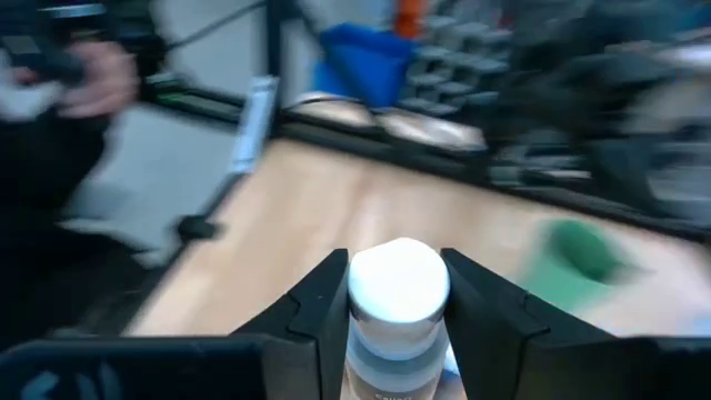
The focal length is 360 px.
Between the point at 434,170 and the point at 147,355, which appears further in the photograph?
the point at 434,170

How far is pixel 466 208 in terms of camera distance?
1.821 feet

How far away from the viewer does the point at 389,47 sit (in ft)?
6.808

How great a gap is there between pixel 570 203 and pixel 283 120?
49.1cm

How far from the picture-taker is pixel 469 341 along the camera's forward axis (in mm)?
82

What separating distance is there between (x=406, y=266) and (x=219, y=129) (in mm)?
605

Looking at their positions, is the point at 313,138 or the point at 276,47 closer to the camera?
the point at 276,47

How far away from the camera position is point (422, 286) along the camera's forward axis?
9.6cm

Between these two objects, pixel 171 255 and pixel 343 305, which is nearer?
pixel 343 305

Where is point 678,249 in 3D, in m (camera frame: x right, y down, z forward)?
(0.491, 0.072, 0.549)

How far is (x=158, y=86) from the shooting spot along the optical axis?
638 mm

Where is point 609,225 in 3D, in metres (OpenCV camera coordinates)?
(0.400, 0.036, 0.570)

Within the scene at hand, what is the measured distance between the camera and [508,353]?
6.5 cm

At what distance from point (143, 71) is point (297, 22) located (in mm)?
301

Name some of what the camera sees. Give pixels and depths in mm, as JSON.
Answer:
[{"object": "small white-capped paint bottle", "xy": [397, 291], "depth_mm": 95}]

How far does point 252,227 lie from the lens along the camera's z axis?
47.3cm

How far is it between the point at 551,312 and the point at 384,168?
540 mm

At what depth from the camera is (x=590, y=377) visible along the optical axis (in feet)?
0.148
